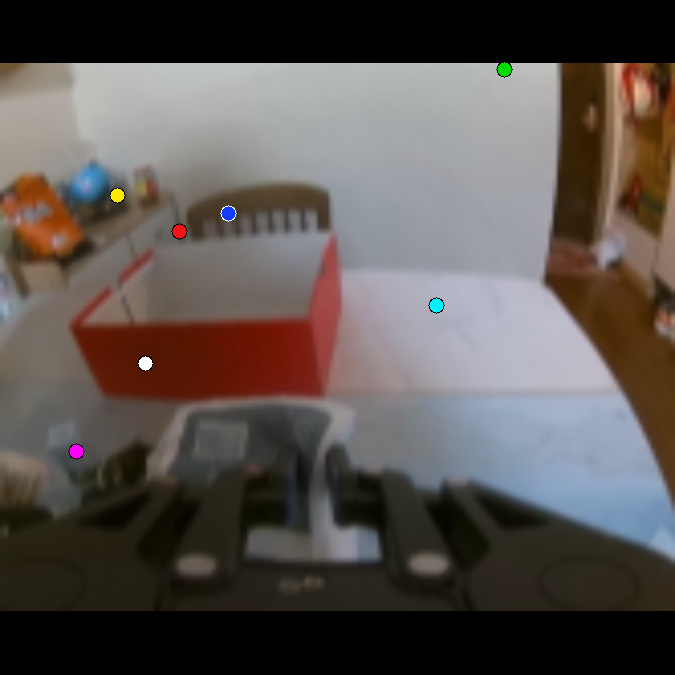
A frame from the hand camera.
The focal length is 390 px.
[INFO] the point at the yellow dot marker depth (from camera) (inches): 45
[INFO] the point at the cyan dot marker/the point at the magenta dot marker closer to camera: point at the magenta dot marker
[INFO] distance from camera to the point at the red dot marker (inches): 50
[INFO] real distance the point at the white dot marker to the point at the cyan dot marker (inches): 15
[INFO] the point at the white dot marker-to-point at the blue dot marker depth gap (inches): 30
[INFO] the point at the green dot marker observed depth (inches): 35
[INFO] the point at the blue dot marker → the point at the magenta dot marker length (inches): 40
